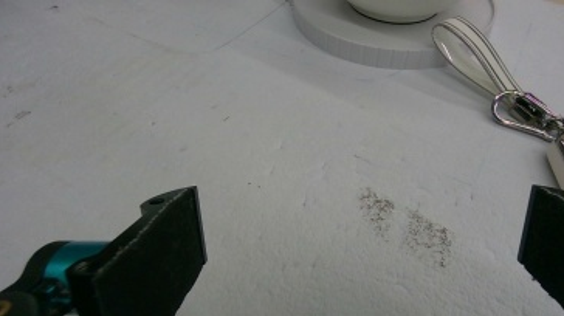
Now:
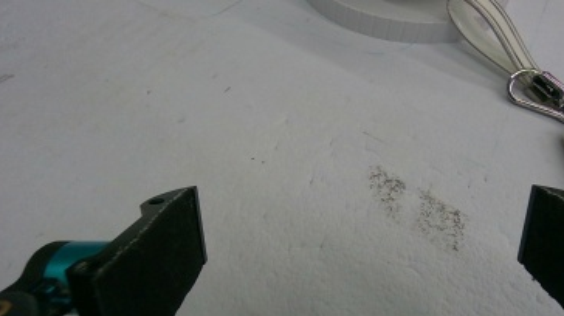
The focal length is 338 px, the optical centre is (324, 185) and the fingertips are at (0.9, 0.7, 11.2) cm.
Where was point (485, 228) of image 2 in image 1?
[472, 245]
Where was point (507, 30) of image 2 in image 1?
[489, 55]
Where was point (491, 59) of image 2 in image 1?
[475, 82]
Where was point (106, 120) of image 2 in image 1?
[113, 150]
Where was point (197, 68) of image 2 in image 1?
[199, 100]
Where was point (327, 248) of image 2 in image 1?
[319, 267]
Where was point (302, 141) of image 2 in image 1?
[296, 166]
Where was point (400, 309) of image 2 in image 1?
out of view
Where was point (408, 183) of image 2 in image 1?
[396, 203]
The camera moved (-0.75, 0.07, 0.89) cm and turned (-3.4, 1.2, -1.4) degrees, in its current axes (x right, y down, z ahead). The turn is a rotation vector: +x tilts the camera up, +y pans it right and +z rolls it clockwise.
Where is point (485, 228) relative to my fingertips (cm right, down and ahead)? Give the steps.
Match in image 1: (472, 245)
Lens distortion: small
Corrected for the turn = (472, 245) rotated by (3.4, -1.2, 1.4) degrees = (461, 228)
Shift in x = 461 - 485 = -24 px
Pixels from centre = 461 - 324 = 137 px
Depth = (focal length * move right - pixels from centre * move ahead) / shift = (338 * (-0.75) - 137 * 0.89) / (-24) = (-253.5 - 121.93) / (-24) = -375.43 / (-24) = 15.6 cm
Right of the camera = (x - centre x) * depth / focal length = (485 - 324) * 15.6 / 338 = 7.4 cm
Down from the camera = (y - centre y) * depth / focal length = (228 - 185) * 15.6 / 338 = 2.0 cm
Offset = (right, down, depth) - fingertips = (7.4, 2.0, 15.6) - (0.9, 0.7, 11.2) = (6.5, 1.3, 4.4) cm
Between the fingers? no
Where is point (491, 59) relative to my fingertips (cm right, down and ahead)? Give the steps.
Match in image 1: (475, 82)
Lens distortion: small
Corrected for the turn = (475, 82) rotated by (3.4, -1.2, 1.4) degrees = (472, 64)
Shift in x = 472 - 491 = -19 px
Pixels from centre = 472 - 324 = 148 px
Depth = (focal length * move right - pixels from centre * move ahead) / shift = (338 * (-0.75) - 148 * 0.89) / (-19) = (-253.5 - 131.72) / (-19) = -385.22 / (-19) = 20.3 cm
Right of the camera = (x - centre x) * depth / focal length = (491 - 324) * 20.3 / 338 = 10.0 cm
Down from the camera = (y - centre y) * depth / focal length = (59 - 185) * 20.3 / 338 = -7.6 cm
Offset = (right, down, depth) - fingertips = (10.0, -7.6, 20.3) - (0.9, 0.7, 11.2) = (9.1, -8.3, 9.1) cm
Between the fingers? no
